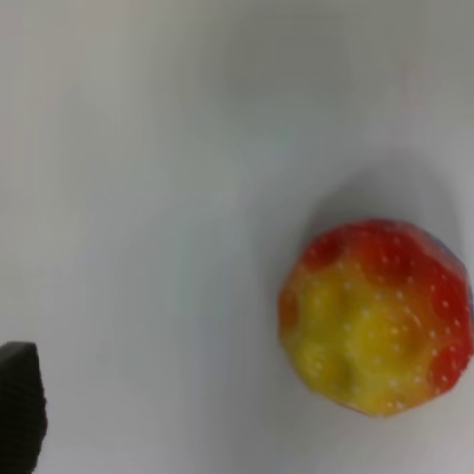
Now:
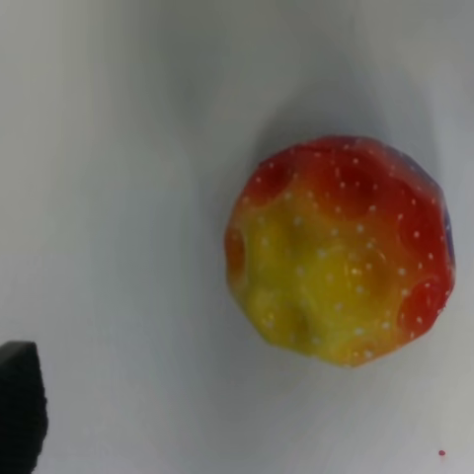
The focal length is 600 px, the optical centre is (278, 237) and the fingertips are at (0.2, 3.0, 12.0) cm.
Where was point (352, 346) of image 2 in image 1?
[386, 396]
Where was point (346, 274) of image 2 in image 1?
[385, 332]
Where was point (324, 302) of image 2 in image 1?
[365, 356]
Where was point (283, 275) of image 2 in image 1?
[332, 330]
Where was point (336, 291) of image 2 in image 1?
[376, 347]
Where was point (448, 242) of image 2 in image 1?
[472, 313]
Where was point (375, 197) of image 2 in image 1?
[412, 271]
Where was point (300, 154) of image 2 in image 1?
[350, 232]
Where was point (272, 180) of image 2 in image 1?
[325, 252]
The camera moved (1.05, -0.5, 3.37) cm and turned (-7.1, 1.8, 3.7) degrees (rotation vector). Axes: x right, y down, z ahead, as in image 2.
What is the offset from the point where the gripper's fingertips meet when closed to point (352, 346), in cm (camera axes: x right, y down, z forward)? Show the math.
Same point in image 1: (386, 396)
Lens distortion: small
With the camera's turn undone = (386, 396) rotated by (7.1, -1.8, -3.7) degrees = (372, 312)
Disparity in y = 312 - 346 = -34 px
Pixels from centre = 312 - 237 = 75 px
Depth = (focal length * move down - pixels from centre * move ahead) / disparity = (600 * (-0.5) - 75 * 3.37) / (-34) = (-300 - 252.75) / (-34) = -552.75 / (-34) = 16.3 cm
Right of the camera = (x - centre x) * depth / focal length = (352 - 278) * 16.3 / 600 = 2.0 cm
Down from the camera = (y - centre y) * depth / focal length = (346 - 237) * 16.3 / 600 = 3.0 cm
Offset = (right, down, depth) - fingertips = (2.0, 3.0, 16.3) - (0.2, 3.0, 12.0) = (1.8, 0.0, 4.3) cm
Would closing now pinch that exact spot? no
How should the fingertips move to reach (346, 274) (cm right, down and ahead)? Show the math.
Same point in image 1: (385, 332)
Lens distortion: small
With the camera's turn undone = (385, 332) rotated by (7.1, -1.8, -3.7) degrees = (368, 250)
Disparity in y = 250 - 274 = -24 px
Pixels from centre = 250 - 237 = 13 px
Depth = (focal length * move down - pixels from centre * move ahead) / disparity = (600 * (-0.5) - 13 * 3.37) / (-24) = (-300 - 43.81) / (-24) = -343.81 / (-24) = 14.3 cm
Right of the camera = (x - centre x) * depth / focal length = (346 - 278) * 14.3 / 600 = 1.6 cm
Down from the camera = (y - centre y) * depth / focal length = (274 - 237) * 14.3 / 600 = 0.9 cm
Offset = (right, down, depth) - fingertips = (1.6, 0.9, 14.3) - (0.2, 3.0, 12.0) = (1.4, -2.1, 2.3) cm
Would closing now pinch that exact spot? no
